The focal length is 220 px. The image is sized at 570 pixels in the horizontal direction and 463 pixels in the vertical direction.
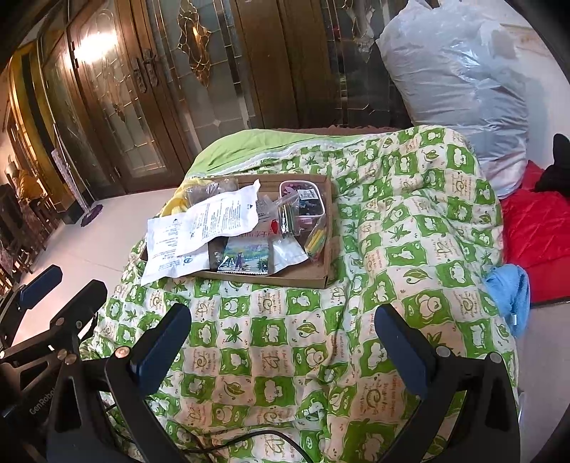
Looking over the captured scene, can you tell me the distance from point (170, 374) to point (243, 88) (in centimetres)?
117.7

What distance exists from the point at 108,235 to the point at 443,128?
185.4 cm

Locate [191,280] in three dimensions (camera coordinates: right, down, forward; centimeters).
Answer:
(-14.3, 6.2, 31.7)

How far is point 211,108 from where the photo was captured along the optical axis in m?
1.03

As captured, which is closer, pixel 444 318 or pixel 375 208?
pixel 444 318

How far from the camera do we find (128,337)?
0.25m

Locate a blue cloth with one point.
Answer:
(509, 292)

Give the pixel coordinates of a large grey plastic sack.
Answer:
[455, 82]

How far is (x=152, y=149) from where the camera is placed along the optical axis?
1.28 meters

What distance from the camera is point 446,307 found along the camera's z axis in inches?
5.43

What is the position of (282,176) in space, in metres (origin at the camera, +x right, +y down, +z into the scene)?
(-0.001, -0.117, 0.393)

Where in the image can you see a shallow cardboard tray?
(320, 278)

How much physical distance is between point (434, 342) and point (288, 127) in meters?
1.15

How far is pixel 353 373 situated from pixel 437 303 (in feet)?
0.35

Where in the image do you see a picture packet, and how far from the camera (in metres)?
[245,260], 0.284 metres

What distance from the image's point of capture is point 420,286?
0.17 meters

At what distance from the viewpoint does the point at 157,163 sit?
4.486 ft

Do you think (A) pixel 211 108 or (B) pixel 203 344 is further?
(A) pixel 211 108

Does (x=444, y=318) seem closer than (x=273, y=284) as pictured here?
Yes

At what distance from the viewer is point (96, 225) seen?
4.564 ft

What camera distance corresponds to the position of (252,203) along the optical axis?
31.1 centimetres
